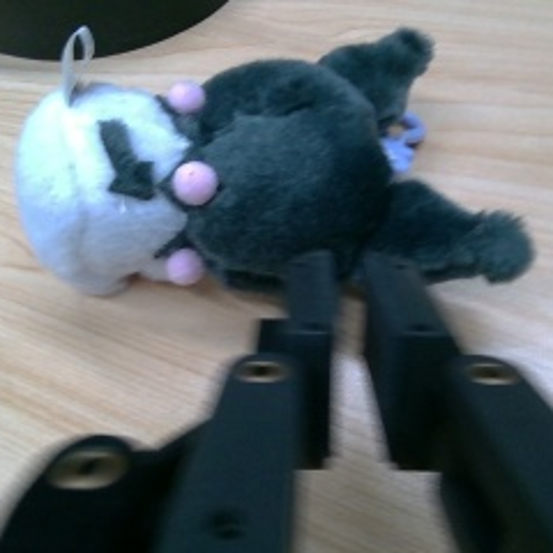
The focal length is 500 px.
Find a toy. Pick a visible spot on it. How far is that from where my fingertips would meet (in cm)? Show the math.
Where the fingertips would meet: at (345, 305), depth ≈ 11.2 cm
Toy: at (236, 178), depth ≈ 12.4 cm
Ahead = object depth − fingertip depth = 12.4 − 11.2 = 1.2 cm
Right of the fingertips ≈ -2.6 cm
Down from the fingertips ≈ -3.1 cm
Total distance = √(ahead² + right² + down²) = √(1.2² + (-2.6)² + (-3.1)²) = 4.2 cm
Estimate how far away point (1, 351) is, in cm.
14.7
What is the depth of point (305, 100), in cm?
13.0
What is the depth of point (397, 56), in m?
0.158
